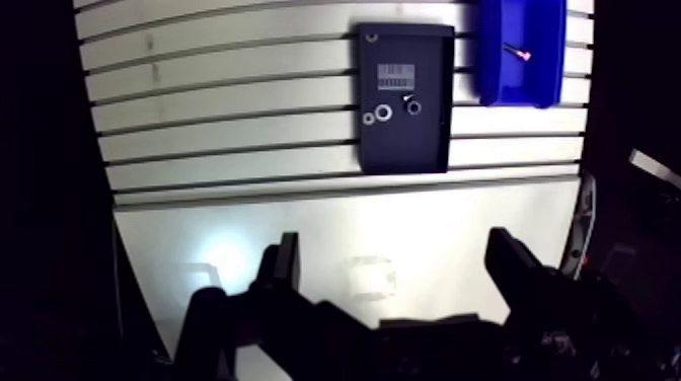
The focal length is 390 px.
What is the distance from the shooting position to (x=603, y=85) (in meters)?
1.46

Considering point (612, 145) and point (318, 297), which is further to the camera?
point (612, 145)

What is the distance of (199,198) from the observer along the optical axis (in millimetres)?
583

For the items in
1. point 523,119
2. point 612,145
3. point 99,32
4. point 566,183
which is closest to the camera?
point 99,32

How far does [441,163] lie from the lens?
1.809ft

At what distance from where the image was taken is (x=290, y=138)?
0.55 meters

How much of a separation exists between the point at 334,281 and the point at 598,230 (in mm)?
1927

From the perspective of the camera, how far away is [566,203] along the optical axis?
59.0 cm

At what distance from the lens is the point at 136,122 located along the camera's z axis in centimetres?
52.6

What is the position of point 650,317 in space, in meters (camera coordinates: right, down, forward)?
(2.597, 0.986, 2.188)

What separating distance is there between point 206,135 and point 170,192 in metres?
0.12

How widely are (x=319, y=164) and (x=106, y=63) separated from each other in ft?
1.17

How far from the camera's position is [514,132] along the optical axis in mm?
549

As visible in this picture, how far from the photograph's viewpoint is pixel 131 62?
0.49m

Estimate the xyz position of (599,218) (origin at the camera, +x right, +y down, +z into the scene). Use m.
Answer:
(1.524, 0.133, 1.773)

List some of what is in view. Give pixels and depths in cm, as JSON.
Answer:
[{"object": "label", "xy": [397, 74], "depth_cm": 50.3}, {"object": "blue bin", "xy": [526, 89], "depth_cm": 50.9}, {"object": "black tray", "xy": [405, 150], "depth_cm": 55.2}, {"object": "bench", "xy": [223, 122], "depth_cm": 53.3}]

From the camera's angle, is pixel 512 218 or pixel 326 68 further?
pixel 512 218

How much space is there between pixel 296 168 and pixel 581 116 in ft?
1.56
